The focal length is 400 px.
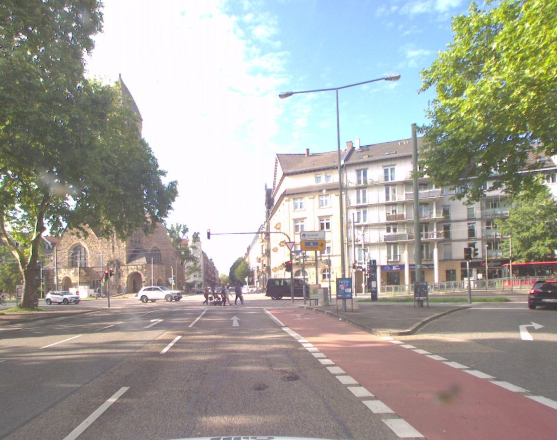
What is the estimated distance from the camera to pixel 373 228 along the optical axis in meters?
59.7

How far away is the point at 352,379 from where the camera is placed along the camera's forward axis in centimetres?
605

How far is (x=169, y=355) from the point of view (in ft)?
26.7

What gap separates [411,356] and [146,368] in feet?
16.9

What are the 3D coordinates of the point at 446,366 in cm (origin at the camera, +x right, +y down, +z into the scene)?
(289, 253, 701)

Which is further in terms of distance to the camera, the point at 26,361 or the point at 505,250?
the point at 505,250

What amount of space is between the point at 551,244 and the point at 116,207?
47464mm

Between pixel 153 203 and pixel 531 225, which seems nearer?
pixel 153 203

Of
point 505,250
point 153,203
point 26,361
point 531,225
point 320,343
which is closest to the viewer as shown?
point 26,361

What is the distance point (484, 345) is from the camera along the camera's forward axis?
931 centimetres

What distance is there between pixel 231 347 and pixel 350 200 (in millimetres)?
53521

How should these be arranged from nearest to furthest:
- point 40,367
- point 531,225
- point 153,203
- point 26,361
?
1. point 40,367
2. point 26,361
3. point 153,203
4. point 531,225

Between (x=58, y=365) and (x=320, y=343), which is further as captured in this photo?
(x=320, y=343)

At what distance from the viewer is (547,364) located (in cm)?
728

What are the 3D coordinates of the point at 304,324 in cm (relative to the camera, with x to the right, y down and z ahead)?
(89, 383, 1459)

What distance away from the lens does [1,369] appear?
696 cm

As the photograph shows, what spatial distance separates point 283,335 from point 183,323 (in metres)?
5.31

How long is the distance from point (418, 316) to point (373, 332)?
444 cm

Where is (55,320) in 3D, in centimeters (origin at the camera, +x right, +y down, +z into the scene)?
(-1181, 516, 1950)

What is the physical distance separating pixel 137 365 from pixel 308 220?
55.9 meters

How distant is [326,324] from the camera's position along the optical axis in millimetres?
14321

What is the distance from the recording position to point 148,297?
127 feet

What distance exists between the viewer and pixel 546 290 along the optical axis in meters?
19.1
